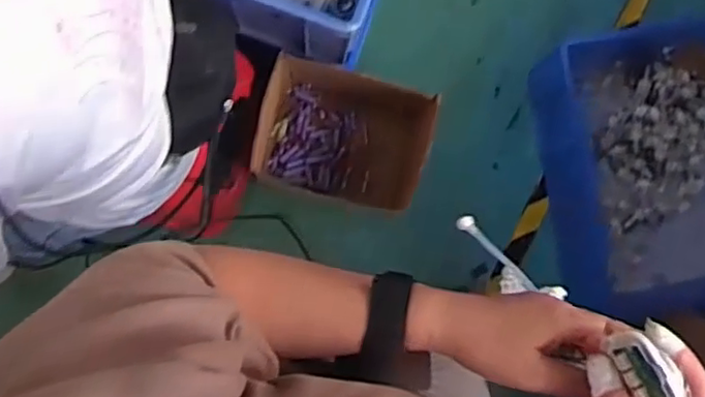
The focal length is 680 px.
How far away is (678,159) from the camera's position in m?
1.421

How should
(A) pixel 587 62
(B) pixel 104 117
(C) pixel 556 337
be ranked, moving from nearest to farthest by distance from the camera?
1. (C) pixel 556 337
2. (B) pixel 104 117
3. (A) pixel 587 62

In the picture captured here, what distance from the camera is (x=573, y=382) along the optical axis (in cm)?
41.5

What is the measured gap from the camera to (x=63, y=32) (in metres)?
0.554

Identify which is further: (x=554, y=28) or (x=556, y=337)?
(x=554, y=28)

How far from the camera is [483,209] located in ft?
4.718

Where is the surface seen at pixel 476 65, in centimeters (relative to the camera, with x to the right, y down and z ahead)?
(27.0, -29.1, 148.9)

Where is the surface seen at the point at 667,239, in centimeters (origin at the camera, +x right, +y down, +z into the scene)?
(66.7, 8.6, 144.0)

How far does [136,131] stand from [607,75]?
1.084m

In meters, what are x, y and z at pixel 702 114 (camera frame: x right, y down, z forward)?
(0.704, -0.169, 1.368)

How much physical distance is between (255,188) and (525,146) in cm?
59.9

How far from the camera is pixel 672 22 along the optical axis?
1.379m

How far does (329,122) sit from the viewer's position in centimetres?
144.6

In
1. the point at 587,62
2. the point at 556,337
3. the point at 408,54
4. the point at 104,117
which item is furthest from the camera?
the point at 408,54

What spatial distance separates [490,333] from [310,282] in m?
0.120

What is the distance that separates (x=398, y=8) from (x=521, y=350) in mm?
1167

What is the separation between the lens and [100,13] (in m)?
0.599

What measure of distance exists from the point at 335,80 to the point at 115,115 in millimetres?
562

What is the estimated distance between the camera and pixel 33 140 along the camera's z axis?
557mm

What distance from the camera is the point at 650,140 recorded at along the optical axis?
4.613 feet

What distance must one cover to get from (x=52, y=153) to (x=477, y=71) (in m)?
1.062

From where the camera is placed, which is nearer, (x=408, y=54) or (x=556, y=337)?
(x=556, y=337)

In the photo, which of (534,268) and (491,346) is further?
(534,268)
